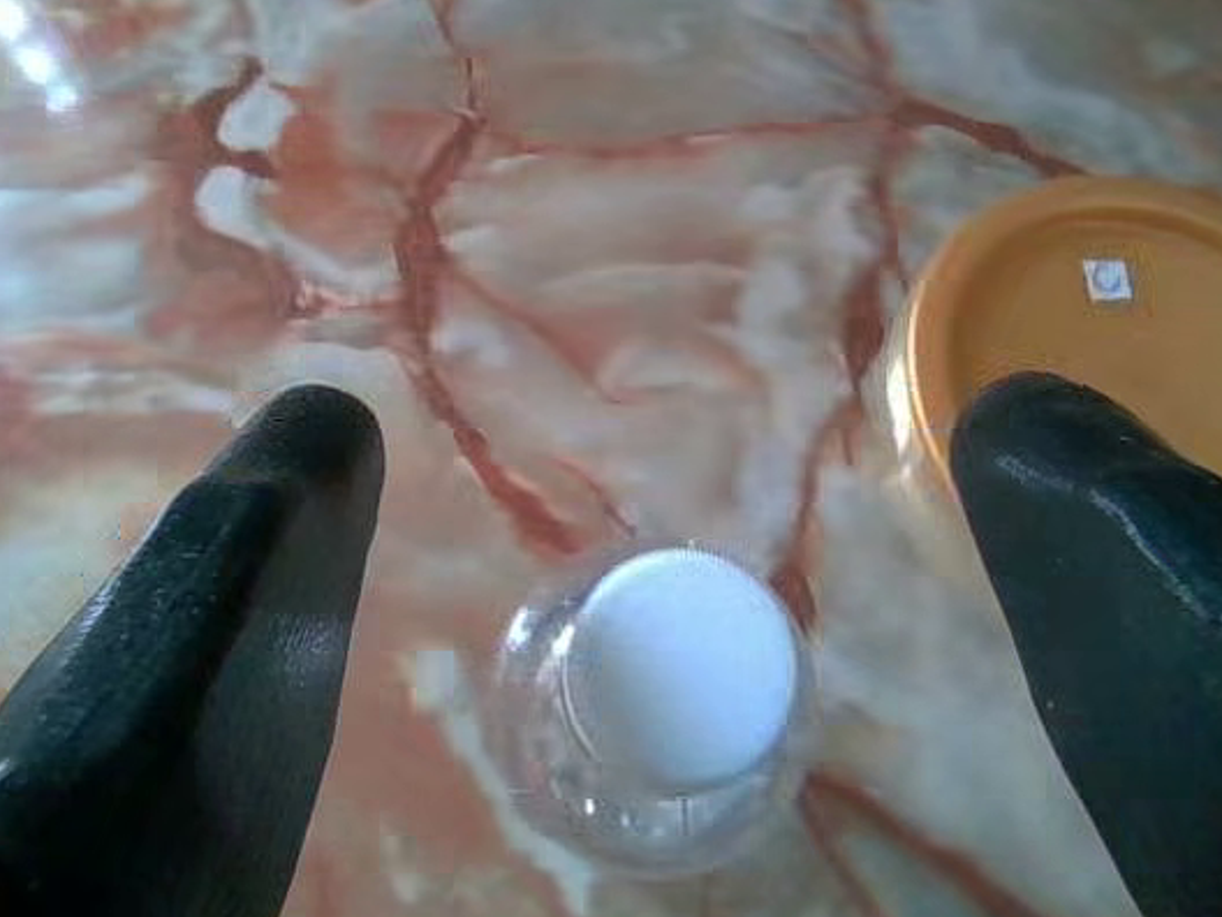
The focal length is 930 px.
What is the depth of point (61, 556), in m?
0.253
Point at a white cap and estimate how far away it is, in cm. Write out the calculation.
Location: (681, 658)
Edges: (575, 619), (788, 720)
Span in the image = √((788 − 575)² + (720 − 619)²) = 236 px
Real span ≈ 2.9 cm
Depth = focal length × real span / span in the image = 930 × 2.9 / 236 = 11.4 cm
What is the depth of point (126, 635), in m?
0.060
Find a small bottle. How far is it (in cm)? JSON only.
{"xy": [651, 714], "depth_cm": 11.3}
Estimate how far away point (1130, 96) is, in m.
0.353
